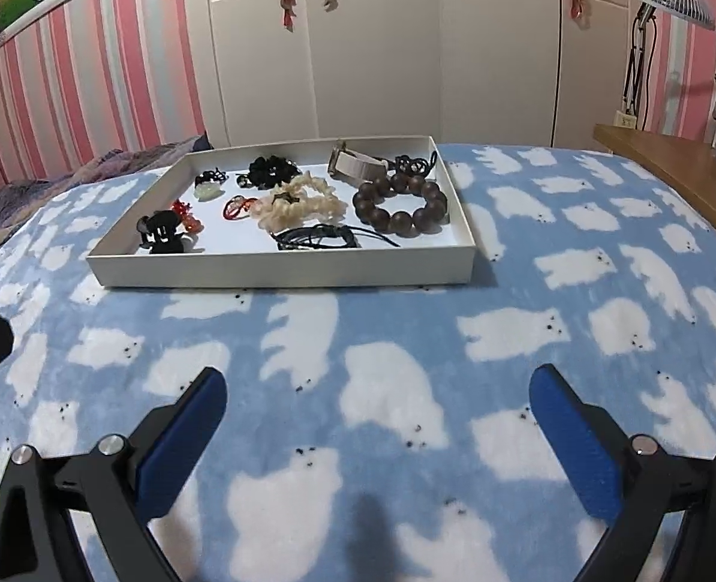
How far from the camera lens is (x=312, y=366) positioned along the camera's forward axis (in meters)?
0.218

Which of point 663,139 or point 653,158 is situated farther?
point 663,139

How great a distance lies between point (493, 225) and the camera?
1.041 ft

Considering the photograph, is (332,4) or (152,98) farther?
(152,98)

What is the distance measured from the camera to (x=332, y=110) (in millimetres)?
1062

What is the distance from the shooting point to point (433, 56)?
3.071ft

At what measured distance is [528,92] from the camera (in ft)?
3.193

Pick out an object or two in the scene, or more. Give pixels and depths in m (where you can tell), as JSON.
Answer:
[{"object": "shallow white tray", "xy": [279, 270], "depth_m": 0.259}, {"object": "jade pendant", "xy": [208, 191], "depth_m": 0.396}, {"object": "black hair clip", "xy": [163, 230], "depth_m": 0.300}, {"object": "watch", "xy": [356, 164], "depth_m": 0.364}, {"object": "brown bead bracelet", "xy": [401, 204]}, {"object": "black scrunchie", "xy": [271, 170], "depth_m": 0.430}]

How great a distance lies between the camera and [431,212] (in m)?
0.312

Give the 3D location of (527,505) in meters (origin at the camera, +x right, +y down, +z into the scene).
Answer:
(0.078, 0.104, 0.140)

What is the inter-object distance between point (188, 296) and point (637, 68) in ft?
4.060

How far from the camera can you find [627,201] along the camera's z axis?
0.332 meters

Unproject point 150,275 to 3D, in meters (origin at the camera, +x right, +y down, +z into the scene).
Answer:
(-0.170, -0.010, 0.268)

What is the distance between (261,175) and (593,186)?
391mm

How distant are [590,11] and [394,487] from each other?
1366 mm

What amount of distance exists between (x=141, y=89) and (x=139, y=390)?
77.02 inches

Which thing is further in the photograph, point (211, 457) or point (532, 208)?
point (532, 208)

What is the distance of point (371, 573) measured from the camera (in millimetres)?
126
